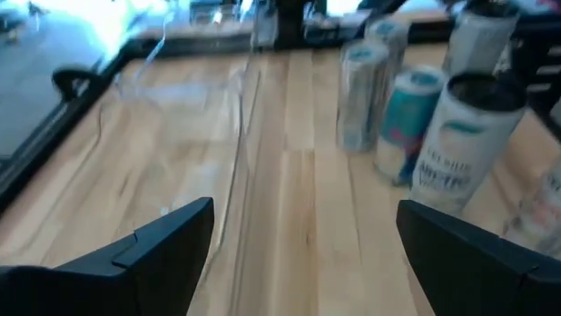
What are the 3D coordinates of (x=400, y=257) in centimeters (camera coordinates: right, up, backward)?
(12.2, -10.1, -29.6)

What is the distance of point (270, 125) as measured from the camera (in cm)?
45.8

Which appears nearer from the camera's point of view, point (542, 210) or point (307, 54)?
point (542, 210)

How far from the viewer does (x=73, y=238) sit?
1.130 feet

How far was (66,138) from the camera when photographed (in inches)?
18.98

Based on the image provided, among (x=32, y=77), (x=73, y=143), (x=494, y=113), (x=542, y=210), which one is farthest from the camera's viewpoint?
(x=32, y=77)

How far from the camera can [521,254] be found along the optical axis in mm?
65

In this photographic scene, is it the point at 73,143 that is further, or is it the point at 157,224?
the point at 73,143

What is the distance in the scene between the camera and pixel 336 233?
1.052ft

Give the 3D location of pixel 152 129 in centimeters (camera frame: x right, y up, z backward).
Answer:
(-20.7, 4.7, -47.8)

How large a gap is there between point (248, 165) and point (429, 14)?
0.553 m

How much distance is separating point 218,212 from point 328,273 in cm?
14.6

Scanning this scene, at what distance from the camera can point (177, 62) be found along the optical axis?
24.99 inches

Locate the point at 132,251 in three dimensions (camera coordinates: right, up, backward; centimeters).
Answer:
(-3.4, -2.1, -6.6)

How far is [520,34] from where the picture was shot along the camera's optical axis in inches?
22.42

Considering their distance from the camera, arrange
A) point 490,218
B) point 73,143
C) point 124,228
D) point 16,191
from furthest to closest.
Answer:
point 73,143 → point 16,191 → point 124,228 → point 490,218

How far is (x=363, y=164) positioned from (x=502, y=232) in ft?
0.538

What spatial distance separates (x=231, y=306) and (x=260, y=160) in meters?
0.192

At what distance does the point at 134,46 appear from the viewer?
66.6cm

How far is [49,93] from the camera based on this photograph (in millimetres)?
2302

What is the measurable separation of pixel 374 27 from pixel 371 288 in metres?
0.301

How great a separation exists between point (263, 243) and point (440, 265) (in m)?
0.255

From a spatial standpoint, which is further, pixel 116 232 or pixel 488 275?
pixel 116 232
